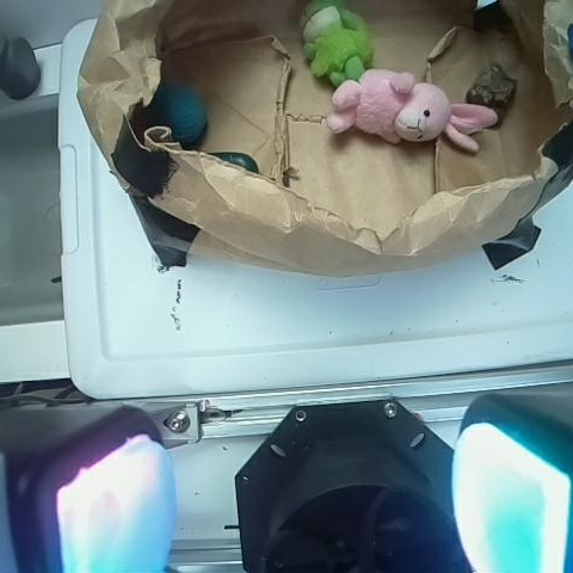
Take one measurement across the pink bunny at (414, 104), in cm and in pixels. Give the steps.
Real span: about 3.5 cm
Endpoints: (408, 139), (418, 84)
Apparent span = sqrt((418 - 408)^2 + (139 - 84)^2) = 56 px
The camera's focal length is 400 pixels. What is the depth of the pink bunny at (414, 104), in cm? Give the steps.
Depth = focal length * real span / apparent span = 400 * 3.5 / 56 = 25.0 cm
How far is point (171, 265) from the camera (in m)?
0.282
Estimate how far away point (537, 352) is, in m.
0.268
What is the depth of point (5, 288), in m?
0.295
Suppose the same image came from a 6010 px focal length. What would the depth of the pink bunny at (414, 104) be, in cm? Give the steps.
Depth = focal length * real span / apparent span = 6010 * 3.5 / 56 = 375.6 cm
